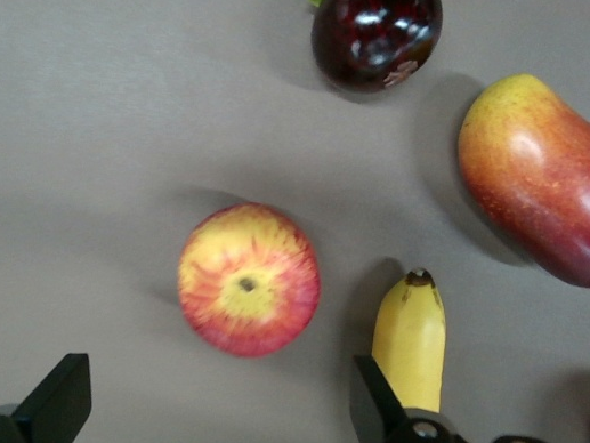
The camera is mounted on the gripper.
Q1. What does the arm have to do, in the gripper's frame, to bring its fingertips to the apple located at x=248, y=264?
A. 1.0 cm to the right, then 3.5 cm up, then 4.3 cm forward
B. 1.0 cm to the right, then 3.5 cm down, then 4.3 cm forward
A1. A

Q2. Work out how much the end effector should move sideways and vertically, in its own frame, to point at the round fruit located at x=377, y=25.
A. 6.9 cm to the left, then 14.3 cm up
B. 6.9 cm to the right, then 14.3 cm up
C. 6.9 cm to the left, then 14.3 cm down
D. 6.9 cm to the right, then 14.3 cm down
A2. B

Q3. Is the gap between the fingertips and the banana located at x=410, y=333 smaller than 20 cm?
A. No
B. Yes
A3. B

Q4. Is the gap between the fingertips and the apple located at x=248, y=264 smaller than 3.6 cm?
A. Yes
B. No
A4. B

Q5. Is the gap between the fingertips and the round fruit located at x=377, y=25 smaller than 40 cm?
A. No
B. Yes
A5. B

